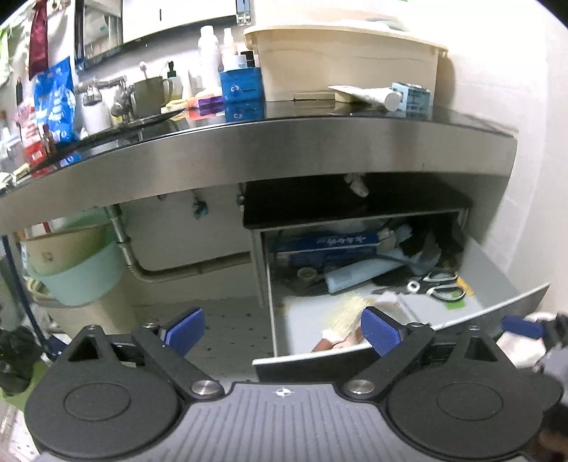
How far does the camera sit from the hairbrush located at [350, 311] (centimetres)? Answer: About 44.2 centimetres.
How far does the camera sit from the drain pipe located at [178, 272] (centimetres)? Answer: About 73.7 centimetres.
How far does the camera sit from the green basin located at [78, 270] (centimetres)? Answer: About 53.6 centimetres.
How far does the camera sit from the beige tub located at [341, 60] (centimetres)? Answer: About 41.3 centimetres.
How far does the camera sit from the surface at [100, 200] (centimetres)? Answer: About 30.1 centimetres.
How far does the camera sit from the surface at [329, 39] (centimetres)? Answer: About 37.9 centimetres.
